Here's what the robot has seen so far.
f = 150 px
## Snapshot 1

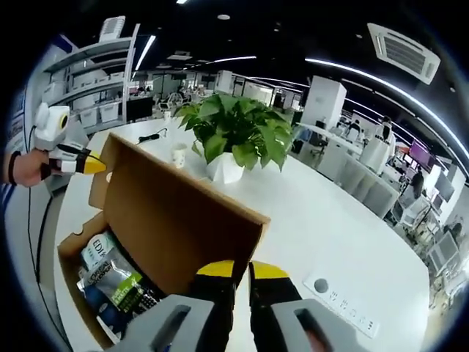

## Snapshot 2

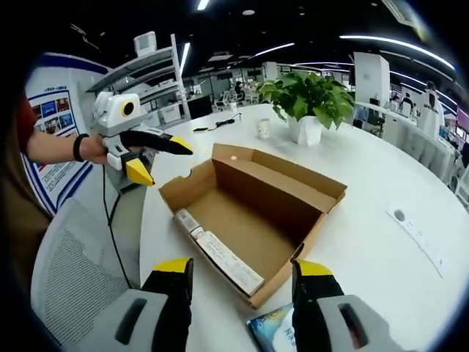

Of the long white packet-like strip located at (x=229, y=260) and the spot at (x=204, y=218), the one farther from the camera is the spot at (x=204, y=218).
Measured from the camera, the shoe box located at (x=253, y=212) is 33.0 centimeters away.
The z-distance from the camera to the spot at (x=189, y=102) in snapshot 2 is 218.5 centimeters.
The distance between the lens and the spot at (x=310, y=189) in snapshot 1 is 64.0 centimeters.
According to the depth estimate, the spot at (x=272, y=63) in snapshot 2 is 494.9 centimeters from the camera.
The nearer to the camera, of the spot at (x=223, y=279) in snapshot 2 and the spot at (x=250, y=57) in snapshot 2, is the spot at (x=223, y=279) in snapshot 2.
